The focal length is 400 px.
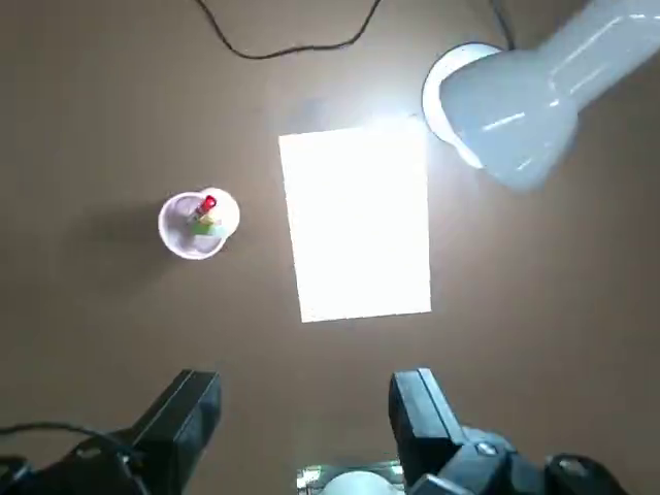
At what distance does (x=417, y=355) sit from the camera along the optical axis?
0.673 metres

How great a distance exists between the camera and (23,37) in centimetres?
55.0

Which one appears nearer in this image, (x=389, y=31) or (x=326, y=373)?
(x=389, y=31)

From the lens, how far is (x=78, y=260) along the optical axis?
2.074ft

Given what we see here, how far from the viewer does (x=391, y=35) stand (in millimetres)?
547

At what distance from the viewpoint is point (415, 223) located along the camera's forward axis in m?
0.614

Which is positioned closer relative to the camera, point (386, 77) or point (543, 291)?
point (386, 77)

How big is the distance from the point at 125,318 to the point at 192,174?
0.269m

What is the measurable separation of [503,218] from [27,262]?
0.756 m

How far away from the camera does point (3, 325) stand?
661 millimetres

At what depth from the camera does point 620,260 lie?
62.8 centimetres

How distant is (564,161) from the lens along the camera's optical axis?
0.589 metres

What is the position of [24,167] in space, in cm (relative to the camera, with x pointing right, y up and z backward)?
(-46.6, 12.7, -59.6)

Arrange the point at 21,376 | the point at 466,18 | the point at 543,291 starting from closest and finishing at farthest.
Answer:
1. the point at 466,18
2. the point at 543,291
3. the point at 21,376

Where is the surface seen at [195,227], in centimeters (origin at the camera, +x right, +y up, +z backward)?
(-18.8, 3.3, -54.3)

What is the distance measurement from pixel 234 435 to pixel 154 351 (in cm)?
21.1

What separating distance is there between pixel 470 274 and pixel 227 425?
1.633ft

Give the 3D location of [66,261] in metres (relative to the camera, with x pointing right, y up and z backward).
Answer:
(-0.427, -0.015, -0.633)

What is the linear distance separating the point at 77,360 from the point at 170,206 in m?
0.356

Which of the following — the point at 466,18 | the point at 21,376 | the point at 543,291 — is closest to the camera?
the point at 466,18

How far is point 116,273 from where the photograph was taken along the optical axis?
0.638 m

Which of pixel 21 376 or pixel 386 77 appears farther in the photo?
pixel 21 376

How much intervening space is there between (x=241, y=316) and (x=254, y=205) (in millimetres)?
184
